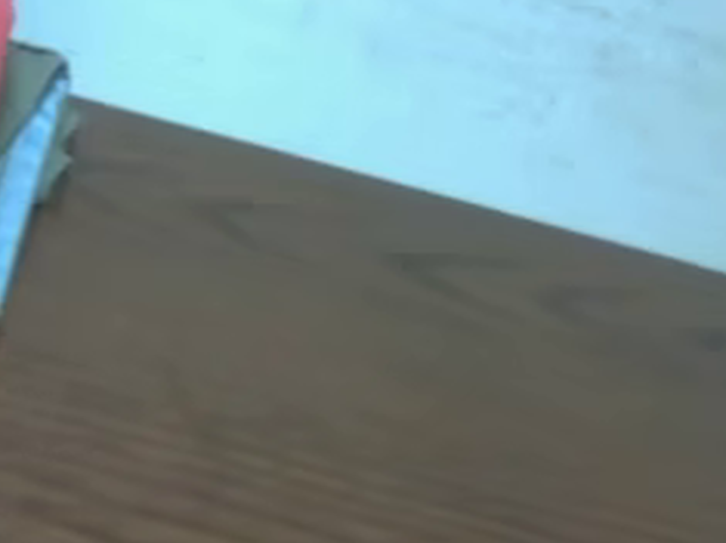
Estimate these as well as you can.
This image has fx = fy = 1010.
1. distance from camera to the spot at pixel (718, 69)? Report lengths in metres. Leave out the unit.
0.624
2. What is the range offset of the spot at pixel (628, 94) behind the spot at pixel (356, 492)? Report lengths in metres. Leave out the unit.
0.244
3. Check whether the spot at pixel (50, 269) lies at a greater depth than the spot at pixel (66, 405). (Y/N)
Y
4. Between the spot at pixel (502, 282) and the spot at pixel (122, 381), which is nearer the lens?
spot at pixel (122, 381)
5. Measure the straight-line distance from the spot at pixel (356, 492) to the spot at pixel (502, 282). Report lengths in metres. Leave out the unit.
0.225
